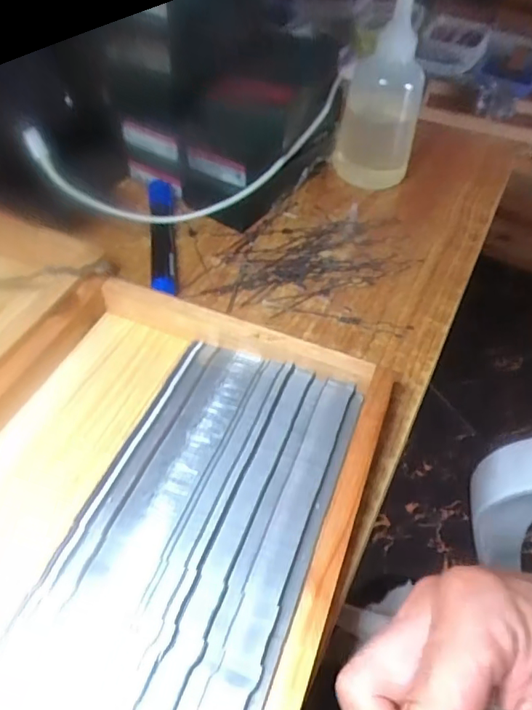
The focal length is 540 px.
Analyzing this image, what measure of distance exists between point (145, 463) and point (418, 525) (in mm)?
925

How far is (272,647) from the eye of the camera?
0.219 m

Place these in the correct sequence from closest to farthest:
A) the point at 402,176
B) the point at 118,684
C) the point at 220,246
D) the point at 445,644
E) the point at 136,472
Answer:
the point at 445,644 → the point at 118,684 → the point at 136,472 → the point at 220,246 → the point at 402,176

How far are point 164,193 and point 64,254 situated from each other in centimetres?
12.6

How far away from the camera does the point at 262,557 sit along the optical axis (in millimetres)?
243

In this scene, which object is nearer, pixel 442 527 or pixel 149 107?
pixel 149 107

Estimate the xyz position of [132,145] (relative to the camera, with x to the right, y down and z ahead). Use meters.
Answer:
(-0.109, -0.171, 0.440)

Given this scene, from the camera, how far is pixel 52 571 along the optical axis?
0.237 metres

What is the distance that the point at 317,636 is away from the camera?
0.213 meters

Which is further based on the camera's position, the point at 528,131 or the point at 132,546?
the point at 528,131

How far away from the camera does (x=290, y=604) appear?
9.03 inches

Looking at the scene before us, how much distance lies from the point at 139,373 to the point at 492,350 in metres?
1.300

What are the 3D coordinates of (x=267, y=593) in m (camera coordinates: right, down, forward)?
(0.001, 0.103, 0.232)

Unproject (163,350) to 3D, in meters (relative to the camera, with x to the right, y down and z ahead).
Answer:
(-0.064, -0.003, 0.334)

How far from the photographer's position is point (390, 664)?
0.198m

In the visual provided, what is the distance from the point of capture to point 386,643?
0.667 ft

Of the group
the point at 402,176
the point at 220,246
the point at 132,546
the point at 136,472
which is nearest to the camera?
the point at 132,546

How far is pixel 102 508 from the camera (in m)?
0.258

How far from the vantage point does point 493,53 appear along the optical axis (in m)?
1.936

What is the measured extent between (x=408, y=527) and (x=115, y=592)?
943 mm

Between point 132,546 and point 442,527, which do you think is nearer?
point 132,546

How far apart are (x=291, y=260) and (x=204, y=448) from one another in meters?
0.176

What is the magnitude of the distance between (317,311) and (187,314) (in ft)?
0.307
